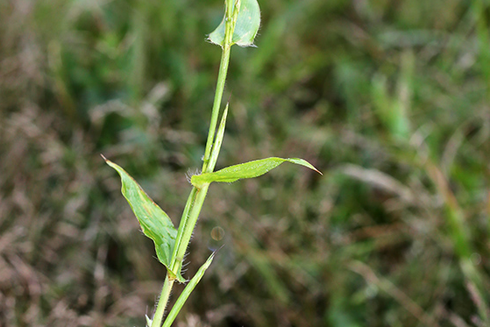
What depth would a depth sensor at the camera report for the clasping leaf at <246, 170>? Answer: about 363 mm
